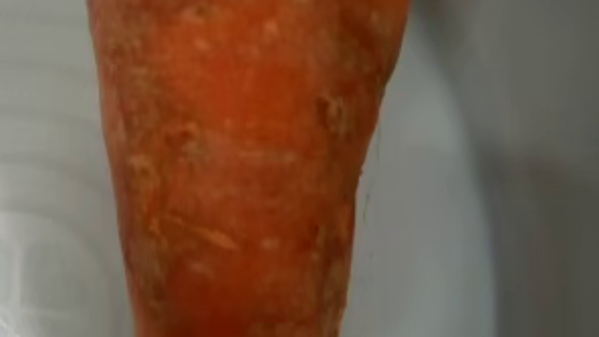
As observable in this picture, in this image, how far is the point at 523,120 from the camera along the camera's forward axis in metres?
0.103

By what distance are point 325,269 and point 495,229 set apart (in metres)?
0.047

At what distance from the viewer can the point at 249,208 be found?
0.210 ft

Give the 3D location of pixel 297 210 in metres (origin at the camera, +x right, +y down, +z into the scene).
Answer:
(0.000, 0.004, 0.065)

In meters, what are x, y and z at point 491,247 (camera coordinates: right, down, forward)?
(0.030, 0.013, 0.106)

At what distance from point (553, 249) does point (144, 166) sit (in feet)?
0.229

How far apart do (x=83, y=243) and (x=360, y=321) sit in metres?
0.045

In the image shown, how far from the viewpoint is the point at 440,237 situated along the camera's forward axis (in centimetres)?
10.5

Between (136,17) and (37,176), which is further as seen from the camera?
(37,176)

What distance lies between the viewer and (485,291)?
0.348ft

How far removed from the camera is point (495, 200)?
10.5 centimetres

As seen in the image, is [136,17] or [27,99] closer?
[136,17]

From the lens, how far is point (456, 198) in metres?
0.104

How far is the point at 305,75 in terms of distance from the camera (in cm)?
6.4

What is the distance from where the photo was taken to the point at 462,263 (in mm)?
106

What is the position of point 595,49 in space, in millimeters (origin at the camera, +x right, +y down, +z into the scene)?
(44, -18, 103)

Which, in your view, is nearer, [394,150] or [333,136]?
[333,136]

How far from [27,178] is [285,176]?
0.154ft

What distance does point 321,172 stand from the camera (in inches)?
2.59

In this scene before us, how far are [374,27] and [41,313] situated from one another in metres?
0.065
